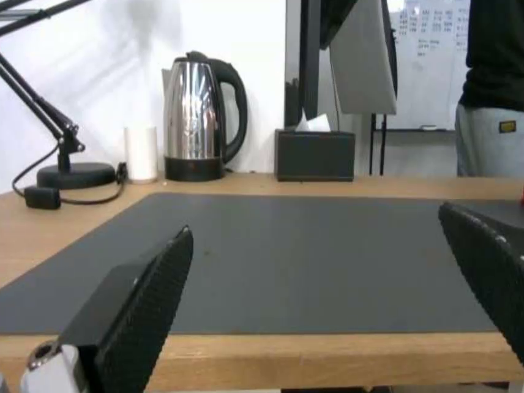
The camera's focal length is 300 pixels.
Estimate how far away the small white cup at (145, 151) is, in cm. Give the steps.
True size ~ 6.8 cm
Edge pixels: (125, 153), (157, 151)
Size in pixels = sqrt((157 - 125)**2 + (153 - 151)**2) = 32 px
Depth = focal length * true size / size in pixels = 300 * 6.8 / 32 = 63.8 cm
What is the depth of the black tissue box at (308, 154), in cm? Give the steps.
True size ~ 20.5 cm
Edge pixels: (274, 154), (354, 156)
Size in pixels = sqrt((354 - 274)**2 + (156 - 154)**2) = 80 px
Depth = focal length * true size / size in pixels = 300 * 20.5 / 80 = 76.9 cm
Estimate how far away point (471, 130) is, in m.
1.170
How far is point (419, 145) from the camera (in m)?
2.777
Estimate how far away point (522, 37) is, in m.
1.002
